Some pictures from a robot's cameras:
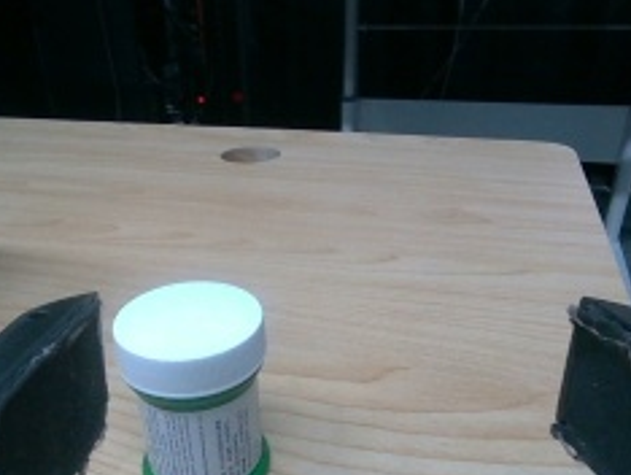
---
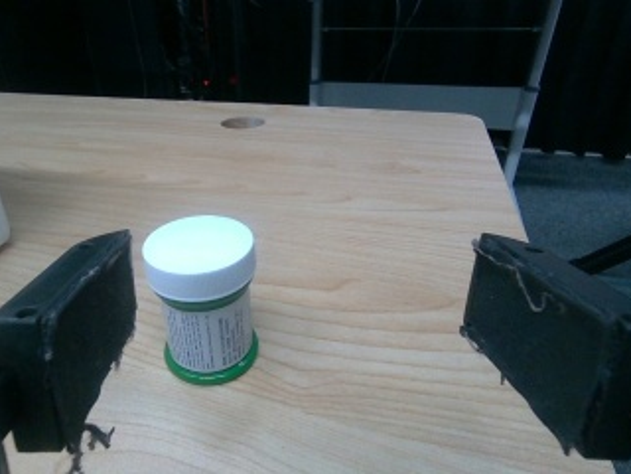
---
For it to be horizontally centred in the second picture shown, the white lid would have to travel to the right.
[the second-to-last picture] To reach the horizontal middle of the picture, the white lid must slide right.
